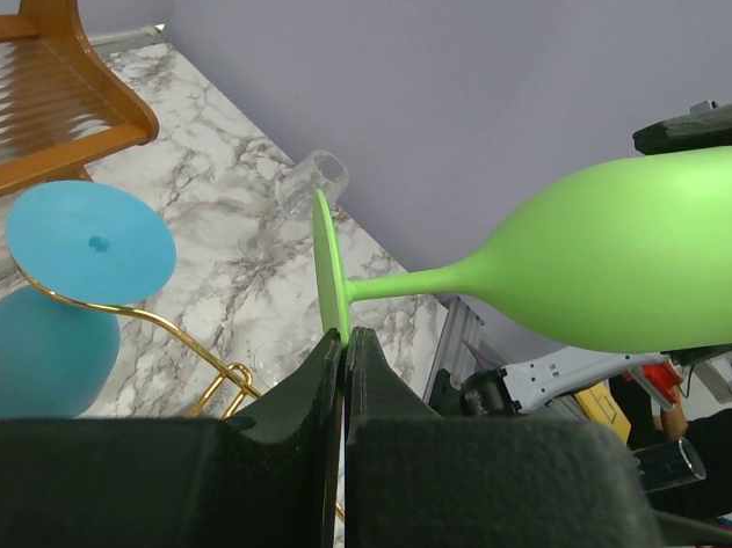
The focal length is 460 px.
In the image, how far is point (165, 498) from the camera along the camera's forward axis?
0.098ft

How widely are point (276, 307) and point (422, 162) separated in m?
0.371

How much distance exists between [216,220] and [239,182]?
10.0 cm

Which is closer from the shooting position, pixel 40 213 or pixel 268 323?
pixel 40 213

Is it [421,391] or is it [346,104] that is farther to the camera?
[346,104]

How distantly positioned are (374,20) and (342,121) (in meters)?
0.168

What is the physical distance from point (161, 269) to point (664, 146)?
0.247m

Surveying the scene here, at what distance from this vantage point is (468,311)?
3.094 ft

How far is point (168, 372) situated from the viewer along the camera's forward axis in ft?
1.590

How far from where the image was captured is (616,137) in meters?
0.676

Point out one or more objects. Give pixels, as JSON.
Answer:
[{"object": "lime-green plastic wine glass", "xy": [599, 264]}]

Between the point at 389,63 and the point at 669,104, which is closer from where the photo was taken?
the point at 669,104

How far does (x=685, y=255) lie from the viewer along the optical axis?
0.144 meters

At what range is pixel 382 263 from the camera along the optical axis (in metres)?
0.849

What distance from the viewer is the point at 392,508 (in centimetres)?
2.9

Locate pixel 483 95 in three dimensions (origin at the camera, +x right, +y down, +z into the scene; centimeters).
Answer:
(18.3, -27.9, 71.1)

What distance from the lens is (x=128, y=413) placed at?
44.0 centimetres

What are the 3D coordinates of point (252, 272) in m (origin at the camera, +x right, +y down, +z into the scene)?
(-0.158, -0.001, 0.633)
